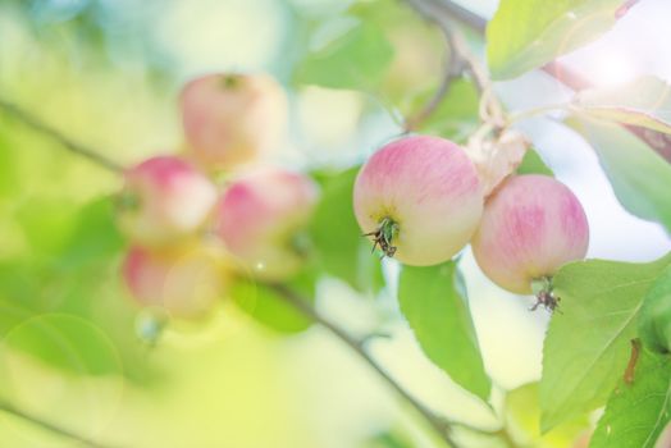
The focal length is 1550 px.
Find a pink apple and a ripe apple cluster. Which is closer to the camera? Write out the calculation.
Pink apple: at (419, 200), depth ≈ 44.2 cm
Ripe apple cluster: at (208, 211), depth ≈ 59.1 cm
Comparison: 44.2 < 59.1
Closer: pink apple
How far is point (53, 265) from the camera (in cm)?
64.0
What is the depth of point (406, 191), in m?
0.441
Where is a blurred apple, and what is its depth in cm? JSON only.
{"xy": [268, 220], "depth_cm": 58.2}
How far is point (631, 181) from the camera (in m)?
0.462
